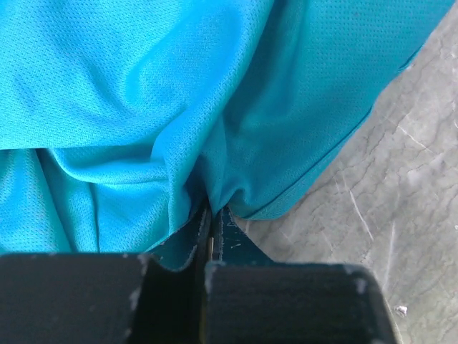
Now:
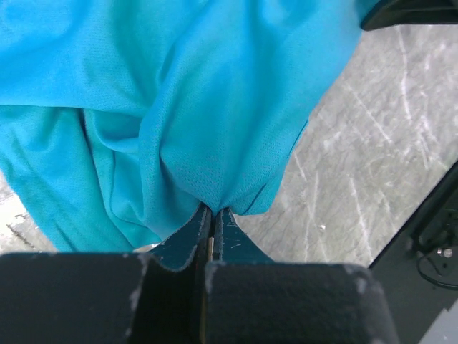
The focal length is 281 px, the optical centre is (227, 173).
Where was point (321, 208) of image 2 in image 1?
[401, 280]
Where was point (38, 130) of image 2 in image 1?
out of view
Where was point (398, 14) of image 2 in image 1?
out of view
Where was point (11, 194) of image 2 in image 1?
out of view
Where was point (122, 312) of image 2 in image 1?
on the gripper
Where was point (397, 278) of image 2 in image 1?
out of view
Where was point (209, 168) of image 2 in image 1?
hidden
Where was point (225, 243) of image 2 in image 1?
on the gripper
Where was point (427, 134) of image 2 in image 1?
out of view
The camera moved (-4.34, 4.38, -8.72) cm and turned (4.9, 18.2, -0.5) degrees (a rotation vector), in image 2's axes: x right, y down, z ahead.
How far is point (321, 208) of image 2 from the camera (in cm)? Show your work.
Same point in image 1: (401, 280)
Lens distortion: small
Corrected for the turn = (401, 280) rotated by (-4.9, -18.2, 0.5) degrees = (298, 294)
Parallax in y = 294 - 208 = 86 px
Pixels from centre = 294 - 173 = 121 px
Depth = (focal length · move down - pixels from centre · move ahead) / parallax = (281 · 4.38 - 121 · (-8.72)) / 86 = (1230.78 - (-1055.12)) / 86 = 2285.9 / 86 = 26.6 cm
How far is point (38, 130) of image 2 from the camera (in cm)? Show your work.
Same point in image 1: out of view, so can't triangulate
Estimated depth ≈ 18.3 cm
